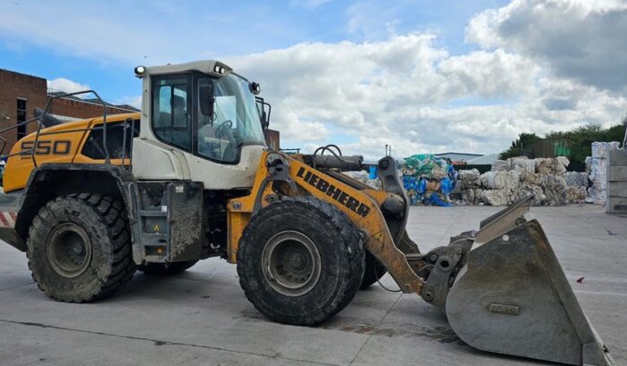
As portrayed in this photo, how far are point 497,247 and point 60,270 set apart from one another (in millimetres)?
5034

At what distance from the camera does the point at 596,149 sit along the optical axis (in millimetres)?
27214

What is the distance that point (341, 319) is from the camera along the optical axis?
224 inches

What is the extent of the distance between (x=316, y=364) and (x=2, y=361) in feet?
8.46

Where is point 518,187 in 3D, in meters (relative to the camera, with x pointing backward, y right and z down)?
(-27.47, 10.34, 0.21)

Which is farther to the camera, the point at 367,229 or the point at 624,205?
the point at 624,205

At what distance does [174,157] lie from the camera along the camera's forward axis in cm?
609

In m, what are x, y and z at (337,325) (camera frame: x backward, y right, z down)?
(-5.46, 0.24, 1.45)

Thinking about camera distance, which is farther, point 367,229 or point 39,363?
point 367,229

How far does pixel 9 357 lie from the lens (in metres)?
4.45

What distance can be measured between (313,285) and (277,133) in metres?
3.24

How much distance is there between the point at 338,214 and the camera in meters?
5.28

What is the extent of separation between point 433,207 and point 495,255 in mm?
22173

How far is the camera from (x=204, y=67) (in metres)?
6.09

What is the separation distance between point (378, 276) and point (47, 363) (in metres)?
4.00

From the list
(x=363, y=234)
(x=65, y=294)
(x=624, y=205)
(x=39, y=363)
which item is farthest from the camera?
(x=624, y=205)

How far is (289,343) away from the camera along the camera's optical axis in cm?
485

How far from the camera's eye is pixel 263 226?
5435 millimetres

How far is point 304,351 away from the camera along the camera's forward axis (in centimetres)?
463

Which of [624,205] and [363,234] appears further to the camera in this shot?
[624,205]

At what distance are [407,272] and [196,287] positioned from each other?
133 inches

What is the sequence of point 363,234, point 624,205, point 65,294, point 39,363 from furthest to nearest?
point 624,205 > point 65,294 > point 363,234 > point 39,363

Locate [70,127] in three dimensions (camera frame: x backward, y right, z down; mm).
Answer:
(-7025, -3201, -734)
